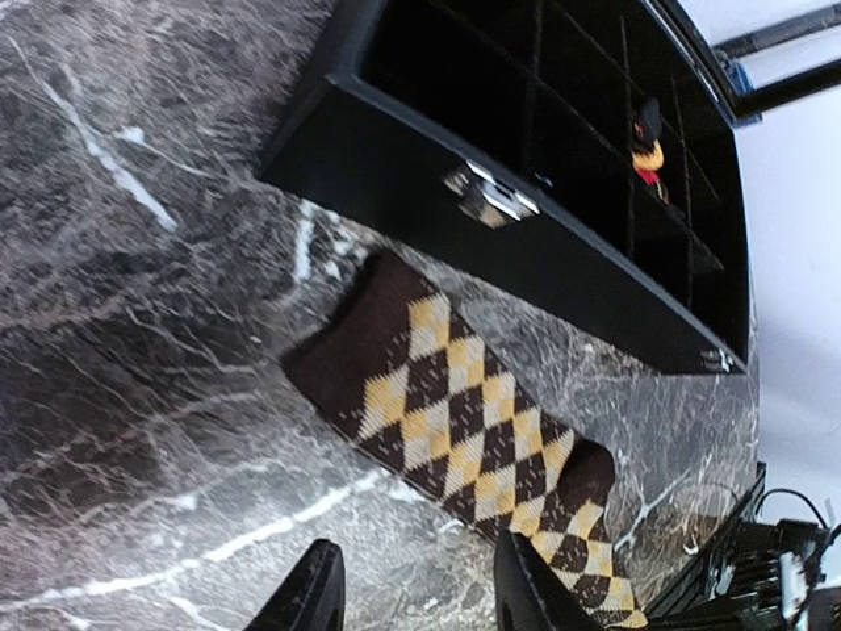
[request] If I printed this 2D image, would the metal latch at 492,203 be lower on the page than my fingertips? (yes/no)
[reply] no
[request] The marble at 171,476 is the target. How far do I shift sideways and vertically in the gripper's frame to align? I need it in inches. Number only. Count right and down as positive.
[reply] [-3.5, 1.0]
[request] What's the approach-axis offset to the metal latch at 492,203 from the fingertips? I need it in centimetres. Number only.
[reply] 7.4
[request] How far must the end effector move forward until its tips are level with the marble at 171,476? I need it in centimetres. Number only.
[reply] 4.3
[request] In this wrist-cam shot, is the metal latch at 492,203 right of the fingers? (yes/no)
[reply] yes
